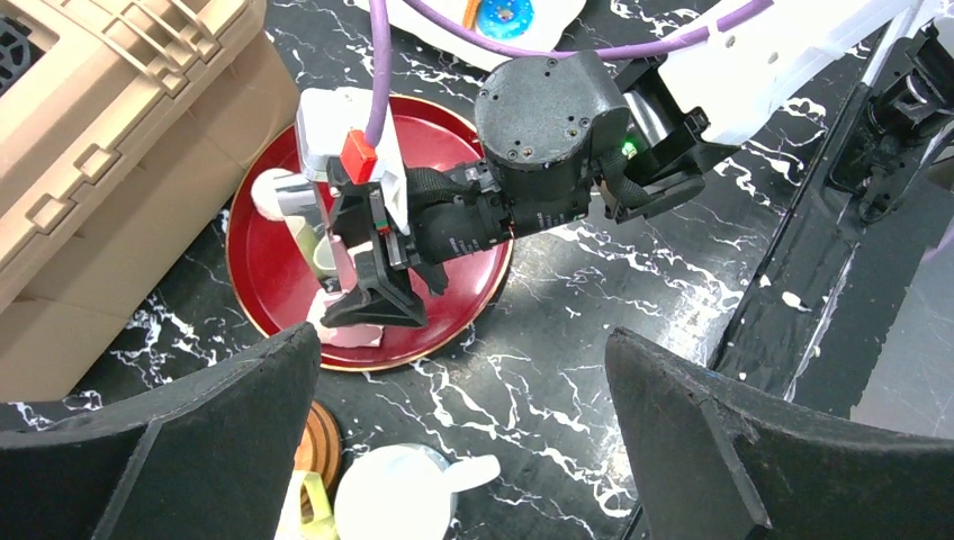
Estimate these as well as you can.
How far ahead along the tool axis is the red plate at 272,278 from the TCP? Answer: roughly 24.3 cm
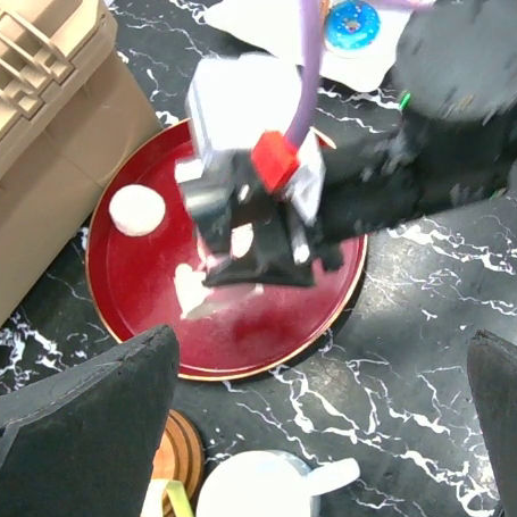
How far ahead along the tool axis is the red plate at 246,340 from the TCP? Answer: roughly 18.7 cm
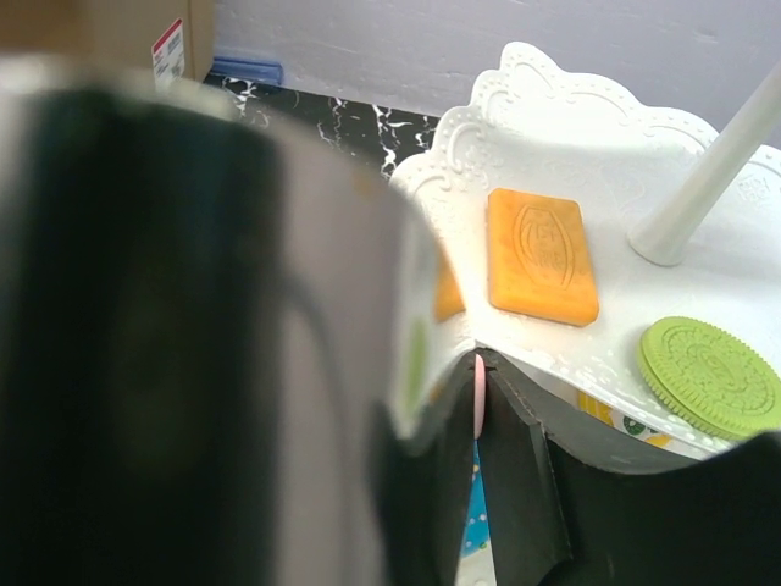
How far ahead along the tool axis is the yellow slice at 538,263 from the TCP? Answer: roughly 4.2 cm
